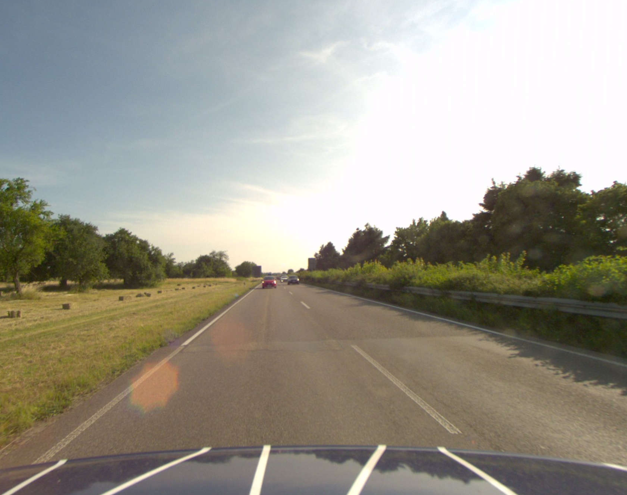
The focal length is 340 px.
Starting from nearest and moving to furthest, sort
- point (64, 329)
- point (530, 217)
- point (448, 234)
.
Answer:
point (64, 329), point (530, 217), point (448, 234)

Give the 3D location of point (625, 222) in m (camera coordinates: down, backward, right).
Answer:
(-1.69, -30.07, 23.56)

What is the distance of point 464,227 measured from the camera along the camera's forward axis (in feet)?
162

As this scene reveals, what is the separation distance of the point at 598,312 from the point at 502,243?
37371 mm

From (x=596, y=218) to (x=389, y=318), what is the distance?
27486 mm

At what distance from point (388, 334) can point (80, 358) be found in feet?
24.3

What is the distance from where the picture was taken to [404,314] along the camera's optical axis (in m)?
12.9

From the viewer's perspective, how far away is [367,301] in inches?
728

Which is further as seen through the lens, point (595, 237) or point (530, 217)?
point (530, 217)

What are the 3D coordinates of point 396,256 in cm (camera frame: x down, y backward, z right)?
(204, -6826, 1527)

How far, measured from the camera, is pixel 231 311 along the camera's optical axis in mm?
15492

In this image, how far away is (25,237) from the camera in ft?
71.8

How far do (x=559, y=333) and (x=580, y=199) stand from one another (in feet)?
105

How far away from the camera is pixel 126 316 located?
1492cm

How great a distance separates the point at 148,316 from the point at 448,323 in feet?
43.1

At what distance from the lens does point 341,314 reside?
521 inches

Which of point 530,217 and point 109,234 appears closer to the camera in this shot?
point 530,217

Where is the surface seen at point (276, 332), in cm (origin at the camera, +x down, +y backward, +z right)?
(246, -950, -112)

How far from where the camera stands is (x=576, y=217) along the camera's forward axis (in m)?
31.7

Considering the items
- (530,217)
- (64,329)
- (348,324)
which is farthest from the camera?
(530,217)

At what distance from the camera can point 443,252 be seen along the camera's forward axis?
50.2 m

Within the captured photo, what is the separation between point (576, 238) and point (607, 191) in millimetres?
4596

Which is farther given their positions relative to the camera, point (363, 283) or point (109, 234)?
point (109, 234)
